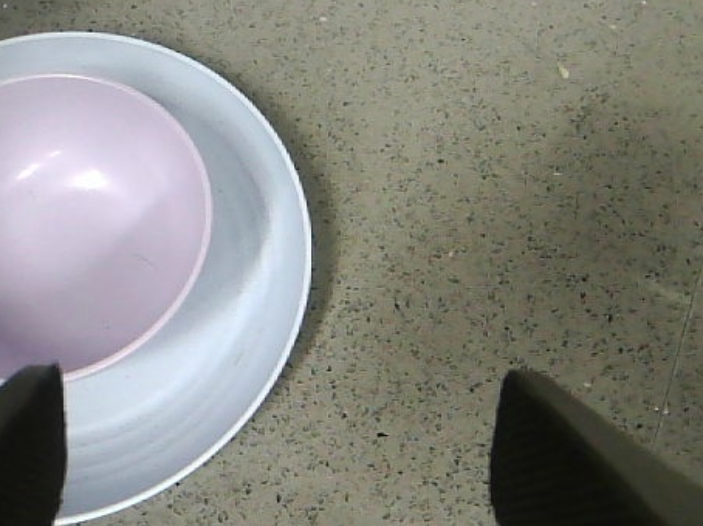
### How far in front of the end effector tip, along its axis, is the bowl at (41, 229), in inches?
Roughly 8.7 in ahead of the tips.

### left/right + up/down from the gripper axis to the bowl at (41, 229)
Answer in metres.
It's 0.108 m to the left and 0.052 m down.

